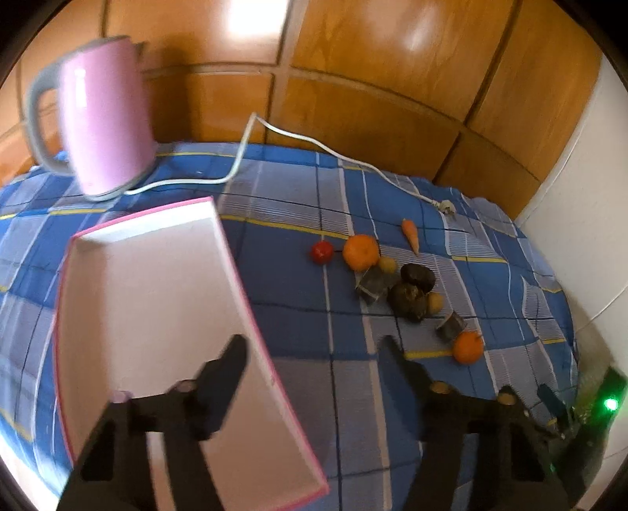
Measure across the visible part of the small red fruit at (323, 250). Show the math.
Actual span ≈ 2.8 cm
Edge pixels: (312, 260), (331, 244)
Span in pixels = √((331 - 312)² + (260 - 244)²) = 25 px
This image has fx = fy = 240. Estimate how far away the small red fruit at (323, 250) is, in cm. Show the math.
Depth = focal length · actual span / span in pixels = 240 · 2.8 / 25 = 26.9 cm
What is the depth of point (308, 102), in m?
0.355
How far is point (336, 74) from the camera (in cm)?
31.1
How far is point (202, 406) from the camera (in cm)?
6.5
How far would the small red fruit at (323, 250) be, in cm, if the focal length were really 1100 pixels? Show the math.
Depth = focal length · actual span / span in pixels = 1100 · 2.8 / 25 = 123.2 cm
